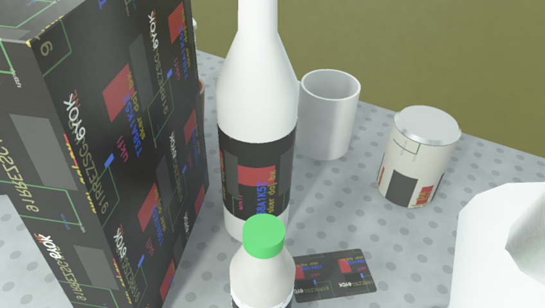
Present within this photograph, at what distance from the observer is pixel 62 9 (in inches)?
7.93

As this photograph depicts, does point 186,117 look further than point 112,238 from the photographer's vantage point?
Yes

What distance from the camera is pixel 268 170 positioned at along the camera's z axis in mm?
383

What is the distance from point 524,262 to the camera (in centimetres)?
19.7

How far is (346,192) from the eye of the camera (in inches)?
20.57

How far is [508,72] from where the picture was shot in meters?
2.437

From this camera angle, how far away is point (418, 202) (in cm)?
49.3

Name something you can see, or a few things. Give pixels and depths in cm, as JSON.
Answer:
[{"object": "can", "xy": [417, 155], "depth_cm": 44.7}, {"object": "card", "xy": [331, 275], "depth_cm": 43.0}, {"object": "bottle", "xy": [262, 266], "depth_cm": 28.5}, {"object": "mug", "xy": [326, 115], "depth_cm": 51.8}]

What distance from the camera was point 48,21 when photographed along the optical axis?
0.190 metres

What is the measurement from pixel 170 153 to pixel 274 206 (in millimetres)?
123

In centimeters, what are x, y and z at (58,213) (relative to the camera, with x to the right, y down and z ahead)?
(-13.5, 3.7, 25.5)

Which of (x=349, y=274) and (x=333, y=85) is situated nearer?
(x=349, y=274)

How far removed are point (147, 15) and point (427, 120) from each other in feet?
1.062

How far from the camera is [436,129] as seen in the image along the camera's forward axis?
0.447 m

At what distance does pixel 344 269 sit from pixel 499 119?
6.516 ft

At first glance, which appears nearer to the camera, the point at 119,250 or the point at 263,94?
the point at 119,250

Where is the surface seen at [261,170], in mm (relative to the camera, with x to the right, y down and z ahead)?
(-11, 15, 381)

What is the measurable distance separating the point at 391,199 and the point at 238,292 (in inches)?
10.63
